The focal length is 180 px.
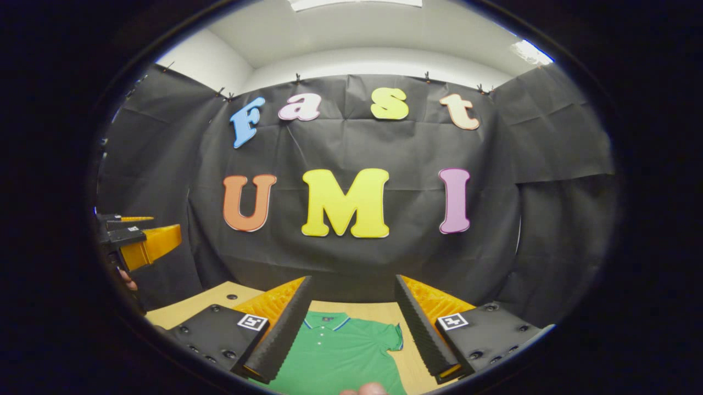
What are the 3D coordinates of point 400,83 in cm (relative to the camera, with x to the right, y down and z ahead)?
(29.2, -80.9, 80.6)

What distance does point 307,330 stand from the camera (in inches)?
16.58

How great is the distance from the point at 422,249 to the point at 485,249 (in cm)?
34.6

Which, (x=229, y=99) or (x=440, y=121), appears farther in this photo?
(x=229, y=99)

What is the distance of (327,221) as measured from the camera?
71.1 centimetres

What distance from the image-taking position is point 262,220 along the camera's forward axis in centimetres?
71.1

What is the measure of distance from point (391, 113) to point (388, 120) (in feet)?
0.199

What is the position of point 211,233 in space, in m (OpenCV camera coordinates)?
(-0.732, 0.186, 0.690)

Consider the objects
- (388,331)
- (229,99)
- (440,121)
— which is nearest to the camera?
(388,331)

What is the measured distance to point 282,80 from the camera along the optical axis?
0.857 m

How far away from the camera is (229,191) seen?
73.1 centimetres

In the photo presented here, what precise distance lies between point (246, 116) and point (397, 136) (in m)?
0.895

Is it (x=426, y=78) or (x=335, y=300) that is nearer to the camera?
(x=335, y=300)

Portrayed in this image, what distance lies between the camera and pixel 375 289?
0.668 m

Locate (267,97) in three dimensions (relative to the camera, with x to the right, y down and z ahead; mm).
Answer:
(-537, -747, 834)

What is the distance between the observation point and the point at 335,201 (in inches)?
28.19

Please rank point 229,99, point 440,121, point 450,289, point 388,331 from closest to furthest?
point 388,331
point 450,289
point 440,121
point 229,99

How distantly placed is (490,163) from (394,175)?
530 millimetres

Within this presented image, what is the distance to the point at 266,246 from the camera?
69.7 centimetres

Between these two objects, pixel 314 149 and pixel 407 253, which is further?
pixel 314 149

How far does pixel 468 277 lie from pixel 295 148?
3.554 feet

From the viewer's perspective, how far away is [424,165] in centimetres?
71.5

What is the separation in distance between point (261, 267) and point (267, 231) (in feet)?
0.666
